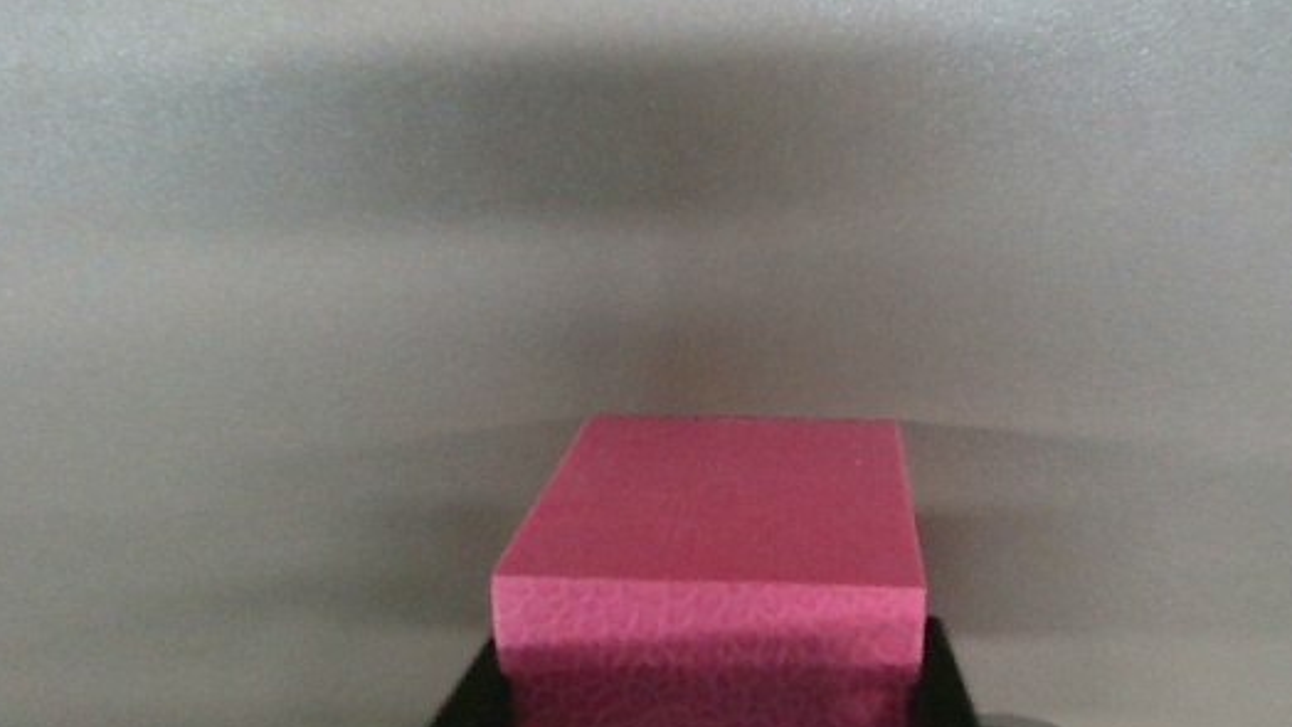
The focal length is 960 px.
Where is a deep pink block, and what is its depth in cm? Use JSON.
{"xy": [708, 590], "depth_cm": 13.1}
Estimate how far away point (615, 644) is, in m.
0.133
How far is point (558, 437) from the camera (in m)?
0.185
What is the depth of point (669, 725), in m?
0.136
